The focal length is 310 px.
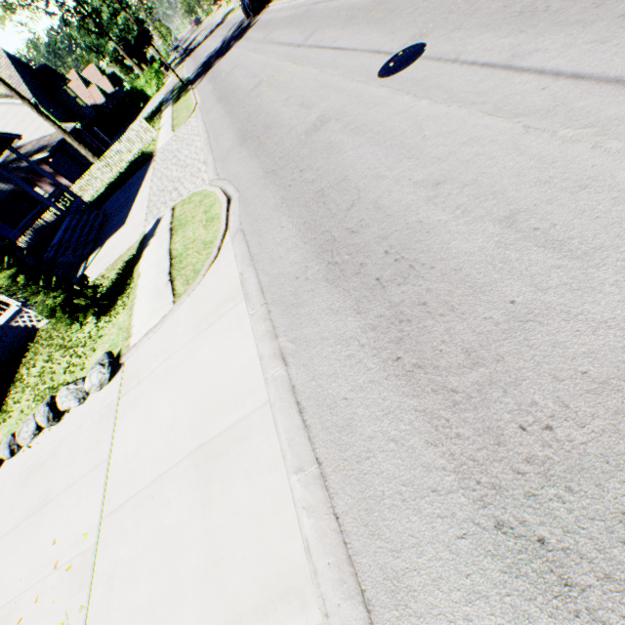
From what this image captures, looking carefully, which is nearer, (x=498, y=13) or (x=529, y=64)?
(x=529, y=64)

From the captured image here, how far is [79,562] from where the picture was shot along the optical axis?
14.3ft

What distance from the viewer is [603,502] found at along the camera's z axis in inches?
80.7

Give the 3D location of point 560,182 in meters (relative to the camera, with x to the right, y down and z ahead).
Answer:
(2.70, -1.42, 3.41)

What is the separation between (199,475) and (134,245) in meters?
9.63

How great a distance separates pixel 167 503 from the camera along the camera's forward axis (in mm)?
3984

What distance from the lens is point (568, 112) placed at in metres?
3.83

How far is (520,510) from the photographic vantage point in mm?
2242

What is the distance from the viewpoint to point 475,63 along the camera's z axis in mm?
5461

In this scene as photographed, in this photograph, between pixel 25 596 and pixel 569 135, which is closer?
pixel 569 135

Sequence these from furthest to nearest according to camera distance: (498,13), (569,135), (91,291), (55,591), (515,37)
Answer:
(91,291) → (498,13) → (515,37) → (55,591) → (569,135)

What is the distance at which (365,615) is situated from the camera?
7.84 ft

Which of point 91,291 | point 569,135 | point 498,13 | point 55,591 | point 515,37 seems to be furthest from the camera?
point 91,291

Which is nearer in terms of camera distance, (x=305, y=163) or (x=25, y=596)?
(x=25, y=596)

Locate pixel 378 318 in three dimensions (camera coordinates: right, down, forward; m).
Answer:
(0.79, 0.08, 3.75)

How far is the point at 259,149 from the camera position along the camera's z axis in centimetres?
909

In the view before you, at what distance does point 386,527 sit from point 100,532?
4.30m

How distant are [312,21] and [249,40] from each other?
35.0ft

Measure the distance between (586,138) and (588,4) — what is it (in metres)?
3.08

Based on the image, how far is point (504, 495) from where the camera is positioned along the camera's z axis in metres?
2.33

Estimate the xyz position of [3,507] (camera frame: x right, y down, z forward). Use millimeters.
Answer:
(-6271, 3952, 6340)

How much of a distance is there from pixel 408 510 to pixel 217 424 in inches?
105

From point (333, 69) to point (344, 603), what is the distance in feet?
38.2
